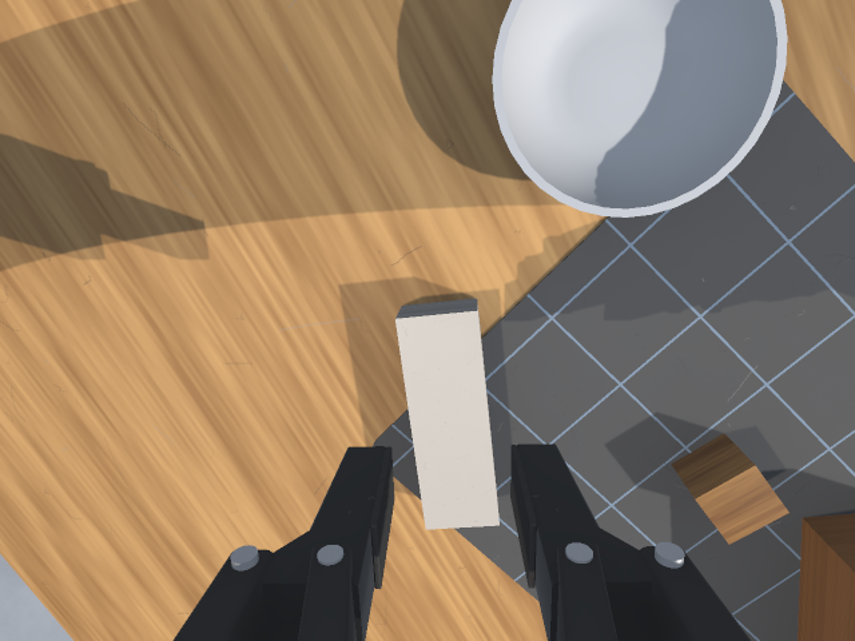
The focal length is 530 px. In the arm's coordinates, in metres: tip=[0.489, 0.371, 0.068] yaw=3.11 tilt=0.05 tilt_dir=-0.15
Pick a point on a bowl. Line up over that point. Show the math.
Bowl: pixel (636, 95)
Where the gripper would land: (458, 358)
Gap right in the image ≈ 0.068 m
Gap up in the image ≈ 0.097 m
Image right, in the arm's axes = (cos(yaw), sin(yaw)) = (cos(3.11), sin(3.11)) = (-1.000, 0.032)
Image up, in the arm's axes = (-sin(yaw), cos(yaw)) = (-0.032, -1.000)
Move = gap right × image right + gap up × image up = 0.068 × (-1.000, 0.032) + 0.097 × (-0.032, -1.000) = (-0.071, -0.095) m
Goal = tip + move = (0.489, 0.371) + (-0.071, -0.095) = (0.418, 0.276) m
Distance to move = √((-0.071)² + (-0.095)²) = 0.119 m
Lined up before moving (within 0.02 m)? 0.119 ≥ 0.02, so no
